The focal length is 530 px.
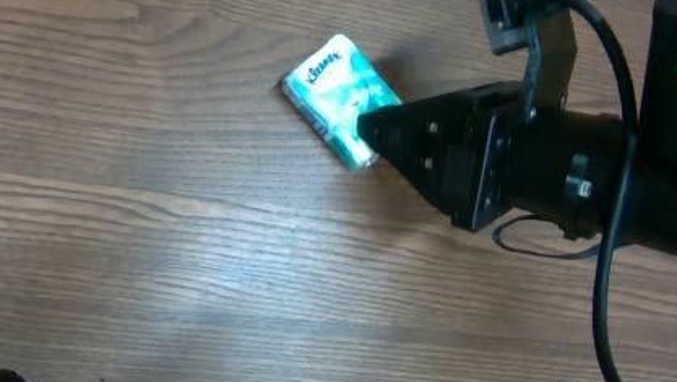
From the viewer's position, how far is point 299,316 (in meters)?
0.337

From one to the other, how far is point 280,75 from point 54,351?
0.738 feet

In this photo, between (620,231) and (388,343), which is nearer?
(620,231)

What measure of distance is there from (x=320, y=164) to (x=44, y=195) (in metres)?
0.175

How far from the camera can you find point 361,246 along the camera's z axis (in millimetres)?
358

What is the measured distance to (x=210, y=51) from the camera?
0.349 meters

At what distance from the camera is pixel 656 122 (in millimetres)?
225

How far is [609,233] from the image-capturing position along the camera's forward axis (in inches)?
9.81

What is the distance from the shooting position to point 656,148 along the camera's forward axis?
0.759 feet

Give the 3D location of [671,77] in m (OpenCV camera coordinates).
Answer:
(0.123, -0.042, 0.210)

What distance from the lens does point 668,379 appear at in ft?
1.370

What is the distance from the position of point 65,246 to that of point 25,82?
0.342ft

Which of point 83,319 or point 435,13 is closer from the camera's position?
point 83,319

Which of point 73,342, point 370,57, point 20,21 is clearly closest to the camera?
point 73,342

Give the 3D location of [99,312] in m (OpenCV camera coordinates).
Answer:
(-0.142, 0.073, 0.299)

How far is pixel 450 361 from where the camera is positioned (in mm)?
365

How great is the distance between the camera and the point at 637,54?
0.464 m

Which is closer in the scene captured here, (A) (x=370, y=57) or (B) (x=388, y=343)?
(B) (x=388, y=343)

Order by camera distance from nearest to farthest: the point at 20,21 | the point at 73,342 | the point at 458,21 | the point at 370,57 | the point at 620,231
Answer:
the point at 620,231
the point at 73,342
the point at 20,21
the point at 370,57
the point at 458,21

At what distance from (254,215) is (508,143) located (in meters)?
0.158

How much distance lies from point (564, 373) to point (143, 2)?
0.390m

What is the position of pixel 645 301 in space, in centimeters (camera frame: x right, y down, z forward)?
(23.4, 8.5, 42.3)

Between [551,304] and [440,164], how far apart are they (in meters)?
0.169
